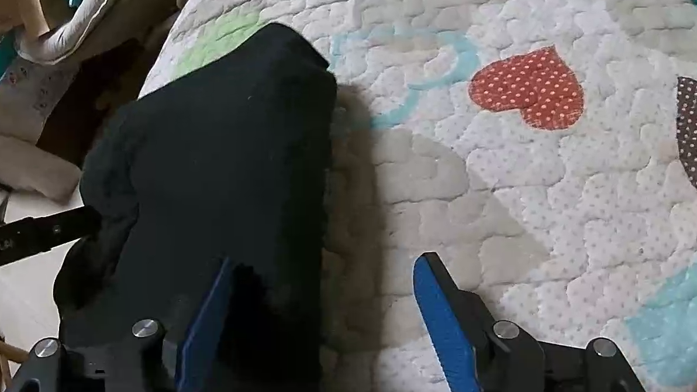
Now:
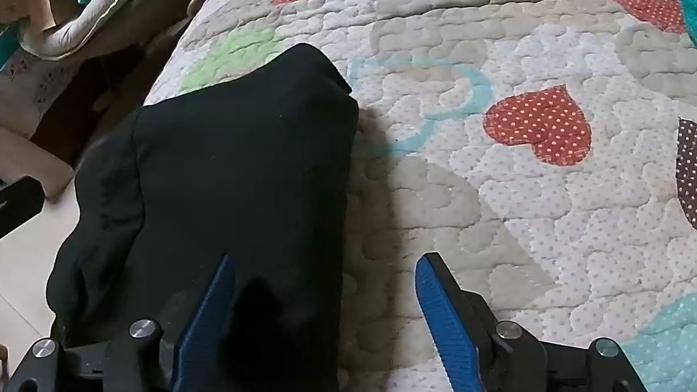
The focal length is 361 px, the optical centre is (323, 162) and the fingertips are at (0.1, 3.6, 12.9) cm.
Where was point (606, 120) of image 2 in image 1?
[599, 80]
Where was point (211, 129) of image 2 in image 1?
[189, 115]
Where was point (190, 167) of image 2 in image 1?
[172, 155]
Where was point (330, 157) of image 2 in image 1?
[308, 135]
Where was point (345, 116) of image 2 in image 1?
[322, 92]
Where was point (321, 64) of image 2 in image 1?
[294, 42]
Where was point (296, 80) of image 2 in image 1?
[269, 61]
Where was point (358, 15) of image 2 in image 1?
out of view
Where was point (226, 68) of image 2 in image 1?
[212, 55]
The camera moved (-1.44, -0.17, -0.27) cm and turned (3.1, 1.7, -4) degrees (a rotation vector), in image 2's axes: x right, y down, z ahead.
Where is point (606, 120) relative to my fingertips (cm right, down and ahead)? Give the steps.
In image 1: (599, 80)
Lens distortion: too large to triangulate
Depth by eye ~ 15.6 cm
Right of the camera ~ 16.0 cm
Down from the camera ~ -2.3 cm
From the fingertips = (right, down, depth) - fingertips = (16.0, -2.3, 15.6) - (0.1, 3.6, 12.9) = (15.9, -5.9, 2.7) cm
Between the fingers? no
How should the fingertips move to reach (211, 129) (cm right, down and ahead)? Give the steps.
In image 1: (189, 115)
Lens distortion: too large to triangulate
Depth by eye ~ 17.0 cm
Right of the camera ~ -5.5 cm
Down from the camera ~ -1.6 cm
From the fingertips = (right, down, depth) - fingertips = (-5.5, -1.6, 17.0) - (0.1, 3.6, 12.9) = (-5.6, -5.2, 4.1) cm
Between the fingers? no
